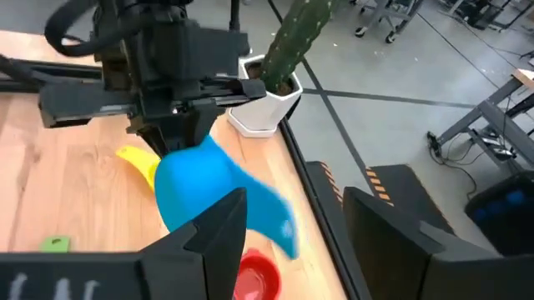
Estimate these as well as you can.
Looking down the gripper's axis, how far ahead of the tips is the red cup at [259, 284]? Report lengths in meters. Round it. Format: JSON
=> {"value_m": 0.24}
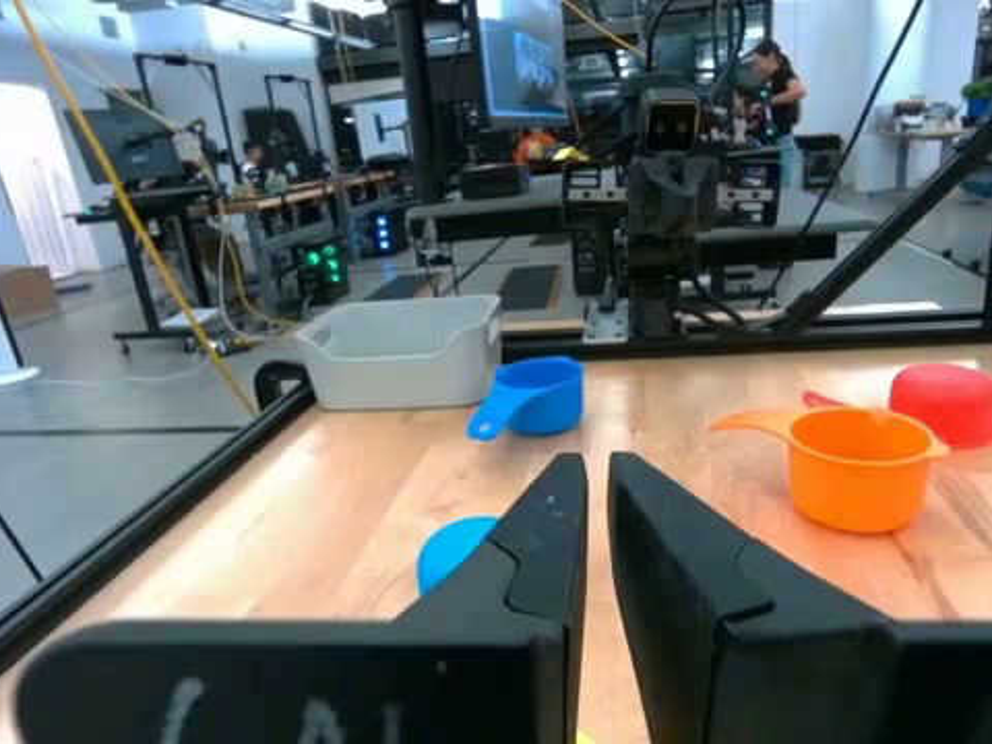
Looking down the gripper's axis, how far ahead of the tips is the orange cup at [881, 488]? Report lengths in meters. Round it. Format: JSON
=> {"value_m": 0.24}
